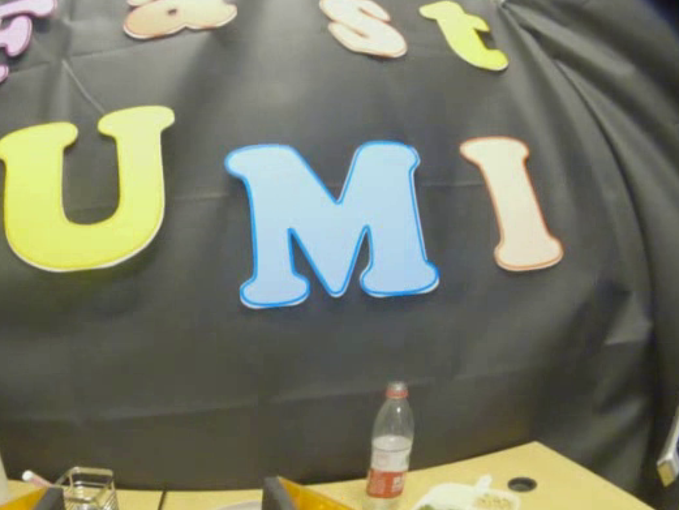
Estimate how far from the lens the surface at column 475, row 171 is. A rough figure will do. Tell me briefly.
Estimated at 844 mm.
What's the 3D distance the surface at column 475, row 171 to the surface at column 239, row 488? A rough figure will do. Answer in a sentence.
My estimate is 831 mm.
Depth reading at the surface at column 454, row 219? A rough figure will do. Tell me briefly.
795 mm.
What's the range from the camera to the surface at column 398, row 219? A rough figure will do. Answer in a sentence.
It's roughly 767 mm from the lens.
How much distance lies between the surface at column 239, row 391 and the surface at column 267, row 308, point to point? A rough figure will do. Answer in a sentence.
I'd say 167 mm.
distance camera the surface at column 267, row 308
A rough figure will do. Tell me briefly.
684 mm or so.
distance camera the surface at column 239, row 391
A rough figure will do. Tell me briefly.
649 mm.
